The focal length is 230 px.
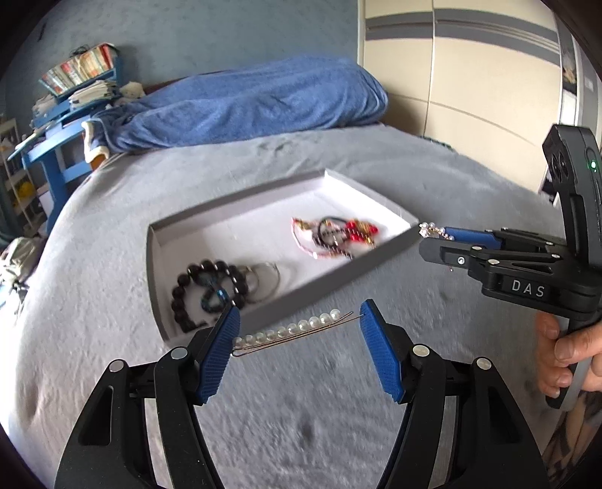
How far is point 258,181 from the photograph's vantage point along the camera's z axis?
0.440 meters

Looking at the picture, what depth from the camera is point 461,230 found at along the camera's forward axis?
0.171 metres

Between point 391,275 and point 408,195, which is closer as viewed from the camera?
point 391,275

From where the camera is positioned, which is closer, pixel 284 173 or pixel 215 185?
pixel 215 185

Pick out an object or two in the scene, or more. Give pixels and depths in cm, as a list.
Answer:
- pearl pin (291, 331): 10.6 cm
- tray (154, 263): 22.0 cm
- grey bed (112, 301): 19.8 cm

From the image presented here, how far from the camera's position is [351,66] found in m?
0.875

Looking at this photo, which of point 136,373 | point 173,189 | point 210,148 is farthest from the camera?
point 210,148

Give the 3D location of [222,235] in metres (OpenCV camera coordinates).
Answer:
(-0.102, -0.017, 0.290)

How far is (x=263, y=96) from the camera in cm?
82.6

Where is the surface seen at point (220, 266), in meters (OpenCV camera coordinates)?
(-0.083, 0.018, 0.228)

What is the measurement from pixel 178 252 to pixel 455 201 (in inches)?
19.20

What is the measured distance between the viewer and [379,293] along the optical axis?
217 millimetres

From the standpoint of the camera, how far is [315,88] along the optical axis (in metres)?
0.856

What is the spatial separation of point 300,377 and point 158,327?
113 mm

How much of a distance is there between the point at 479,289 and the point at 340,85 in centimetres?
99.4

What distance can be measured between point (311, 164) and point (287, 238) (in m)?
0.292

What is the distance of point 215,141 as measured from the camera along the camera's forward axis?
2.594 feet

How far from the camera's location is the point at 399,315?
196 mm
